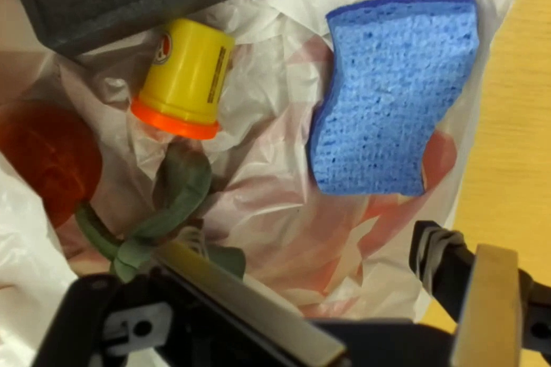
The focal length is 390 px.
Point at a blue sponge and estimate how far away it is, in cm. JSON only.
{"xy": [392, 97], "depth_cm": 21.4}
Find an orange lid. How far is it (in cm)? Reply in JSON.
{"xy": [177, 121], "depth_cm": 20.6}
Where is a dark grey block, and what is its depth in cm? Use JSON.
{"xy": [108, 13], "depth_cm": 17.4}
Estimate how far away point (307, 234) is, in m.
0.28
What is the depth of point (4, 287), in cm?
21.5
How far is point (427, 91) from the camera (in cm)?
21.0
